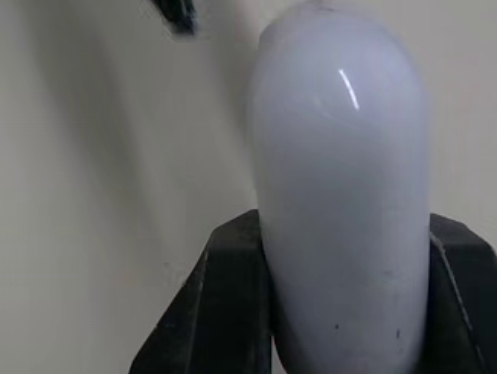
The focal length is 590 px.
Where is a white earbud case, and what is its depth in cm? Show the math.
Pixel: (342, 136)
Opposite edges: (258, 204), (429, 204)
Size in pixels = 429 − 258 = 171 px
Actual size ≈ 2.0 cm
Distance = focal length × actual size ÷ size in pixels = 590 × 2.0 ÷ 171 = 6.9 cm
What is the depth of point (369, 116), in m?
0.064
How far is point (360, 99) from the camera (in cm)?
6.4
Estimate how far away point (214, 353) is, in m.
0.061
